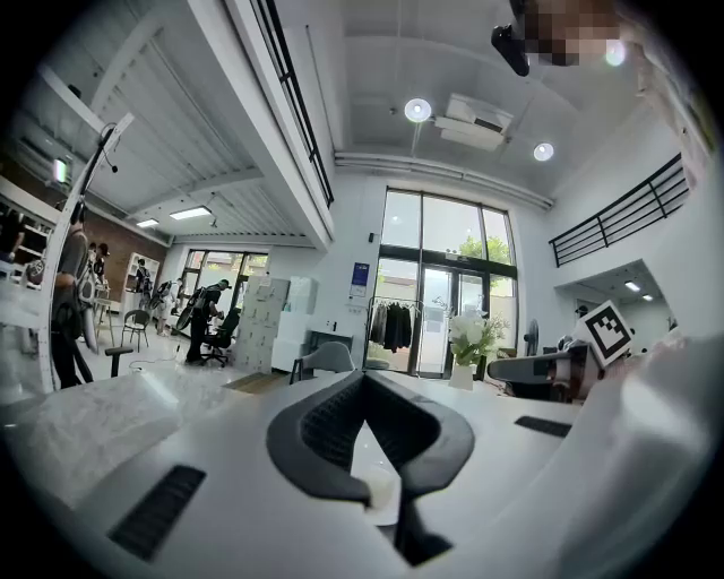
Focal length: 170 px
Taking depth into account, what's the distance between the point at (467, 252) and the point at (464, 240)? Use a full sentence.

The real-world distance between the point at (467, 252) and the point at (464, 240) is approximately 0.33 m.

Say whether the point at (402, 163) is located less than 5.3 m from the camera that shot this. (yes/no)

Yes

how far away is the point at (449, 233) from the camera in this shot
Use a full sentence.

Seen from the camera, the point at (449, 233) lies at a depth of 3.80 m.

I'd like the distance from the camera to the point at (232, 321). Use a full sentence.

From the viewpoint of this photo, the point at (232, 321) is 2.98 m away.

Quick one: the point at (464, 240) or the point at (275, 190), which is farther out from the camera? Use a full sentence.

Of the point at (275, 190) and the point at (464, 240), the more distant from the viewpoint is the point at (464, 240).

